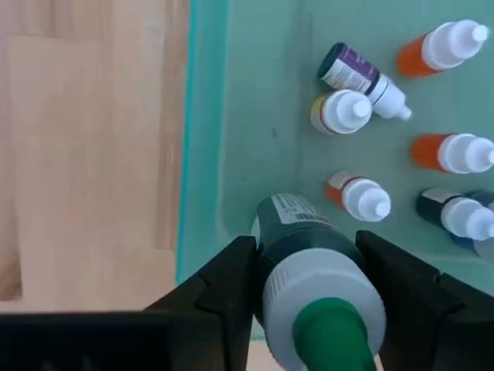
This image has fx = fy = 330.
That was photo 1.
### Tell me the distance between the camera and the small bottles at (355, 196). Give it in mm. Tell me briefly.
136 millimetres.

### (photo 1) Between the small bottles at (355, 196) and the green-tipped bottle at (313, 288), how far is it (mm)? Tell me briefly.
Roughly 71 millimetres.

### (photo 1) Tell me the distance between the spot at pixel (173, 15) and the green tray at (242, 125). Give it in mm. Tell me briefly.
Straight line: 57 millimetres.

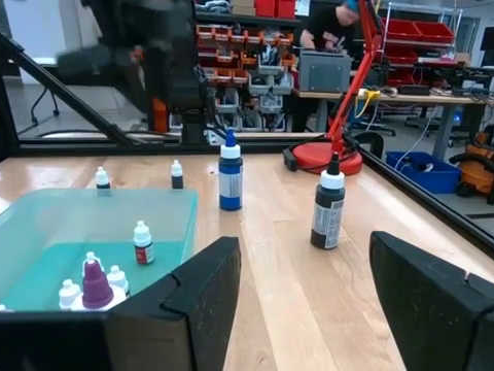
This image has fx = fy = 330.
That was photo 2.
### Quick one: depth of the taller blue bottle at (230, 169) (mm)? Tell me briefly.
460 millimetres.

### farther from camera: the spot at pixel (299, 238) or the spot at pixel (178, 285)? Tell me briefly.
My answer is the spot at pixel (299, 238).

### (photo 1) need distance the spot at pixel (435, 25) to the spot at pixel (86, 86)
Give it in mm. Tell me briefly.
approx 166 millimetres

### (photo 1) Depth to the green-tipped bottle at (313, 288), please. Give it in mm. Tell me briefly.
Depth: 75 millimetres.

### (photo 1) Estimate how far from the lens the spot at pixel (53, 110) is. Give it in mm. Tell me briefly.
That's 159 millimetres.

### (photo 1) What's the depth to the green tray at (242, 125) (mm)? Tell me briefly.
The green tray at (242, 125) sits about 161 millimetres away.

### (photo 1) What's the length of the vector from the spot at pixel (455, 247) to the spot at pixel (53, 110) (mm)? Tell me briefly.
I get 213 millimetres.

